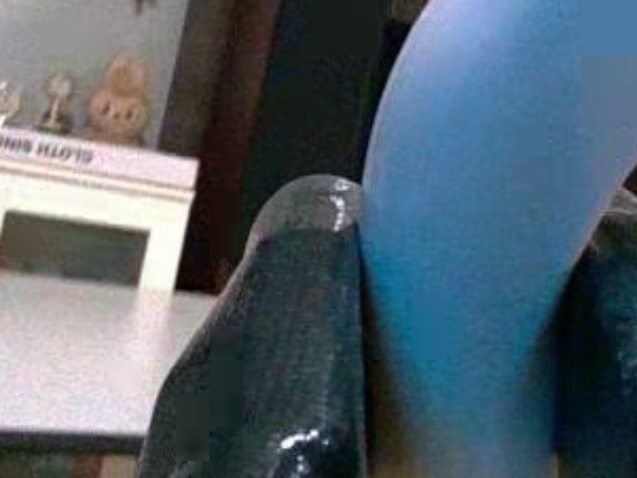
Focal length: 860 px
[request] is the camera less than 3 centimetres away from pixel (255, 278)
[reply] No
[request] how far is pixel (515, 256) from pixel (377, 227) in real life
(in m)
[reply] Roughly 0.012 metres.
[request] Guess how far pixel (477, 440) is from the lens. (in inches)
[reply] Somewhere near 3.1 inches.
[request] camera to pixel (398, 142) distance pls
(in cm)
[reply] The depth is 6.8 centimetres.
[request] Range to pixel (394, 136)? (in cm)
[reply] The depth is 6.9 centimetres.
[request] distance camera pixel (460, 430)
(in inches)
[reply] Pixel (460, 430) sits about 3.0 inches away.
